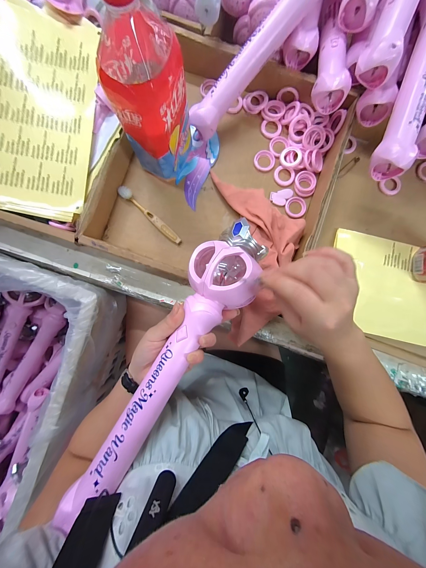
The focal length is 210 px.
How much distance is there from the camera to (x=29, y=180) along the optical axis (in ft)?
1.035

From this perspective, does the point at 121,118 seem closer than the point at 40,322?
Yes

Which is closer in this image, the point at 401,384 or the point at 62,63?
the point at 62,63

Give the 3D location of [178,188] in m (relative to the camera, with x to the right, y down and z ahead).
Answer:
(-0.063, -0.173, 0.372)

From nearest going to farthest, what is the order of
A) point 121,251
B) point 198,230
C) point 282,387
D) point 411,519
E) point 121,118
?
point 411,519
point 121,118
point 121,251
point 198,230
point 282,387

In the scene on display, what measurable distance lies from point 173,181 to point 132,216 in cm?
9.6

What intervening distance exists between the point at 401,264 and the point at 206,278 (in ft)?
1.227

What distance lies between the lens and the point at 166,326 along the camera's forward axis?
239 mm

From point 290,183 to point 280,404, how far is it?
16.38 inches

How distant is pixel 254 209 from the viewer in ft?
1.138

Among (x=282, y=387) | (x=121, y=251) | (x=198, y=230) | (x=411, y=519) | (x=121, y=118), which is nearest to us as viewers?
(x=411, y=519)

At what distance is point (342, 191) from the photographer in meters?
0.374

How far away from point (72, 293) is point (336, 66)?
526 millimetres

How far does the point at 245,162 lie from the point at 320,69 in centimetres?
15.9

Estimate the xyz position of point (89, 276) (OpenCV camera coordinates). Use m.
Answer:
(-0.219, -0.013, 0.363)

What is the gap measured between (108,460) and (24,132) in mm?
465

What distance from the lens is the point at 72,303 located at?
0.333 meters

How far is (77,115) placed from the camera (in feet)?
1.061

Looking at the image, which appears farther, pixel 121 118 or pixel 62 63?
pixel 62 63

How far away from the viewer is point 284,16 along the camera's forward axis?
10.86 inches

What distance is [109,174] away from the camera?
12.85 inches

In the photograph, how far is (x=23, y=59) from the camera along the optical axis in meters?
0.317

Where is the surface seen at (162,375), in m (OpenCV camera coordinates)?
(-0.055, 0.101, 0.227)
